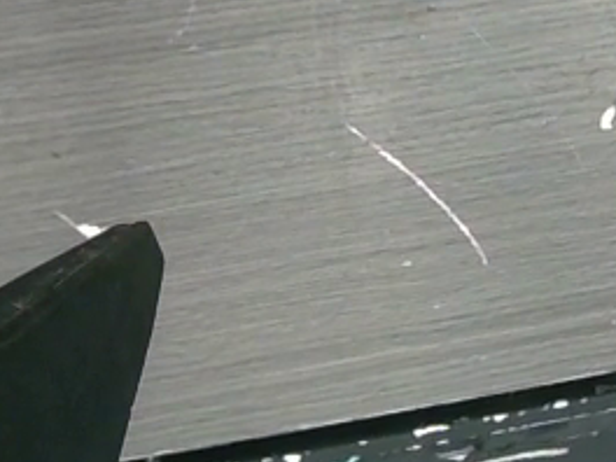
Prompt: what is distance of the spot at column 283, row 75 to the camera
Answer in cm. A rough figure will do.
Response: 31 centimeters

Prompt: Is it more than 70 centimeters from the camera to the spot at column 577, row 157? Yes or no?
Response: no

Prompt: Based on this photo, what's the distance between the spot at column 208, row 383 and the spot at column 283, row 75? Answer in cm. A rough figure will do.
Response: 13 centimeters

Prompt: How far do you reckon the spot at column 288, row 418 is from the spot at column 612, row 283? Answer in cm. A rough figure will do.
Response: 14 centimeters

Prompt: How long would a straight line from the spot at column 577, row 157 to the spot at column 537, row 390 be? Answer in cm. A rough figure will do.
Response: 11 centimeters

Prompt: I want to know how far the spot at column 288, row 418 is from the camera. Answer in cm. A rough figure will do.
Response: 37 centimeters

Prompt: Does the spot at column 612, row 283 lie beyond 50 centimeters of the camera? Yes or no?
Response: no

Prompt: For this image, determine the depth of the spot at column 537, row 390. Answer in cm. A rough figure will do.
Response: 38 centimeters

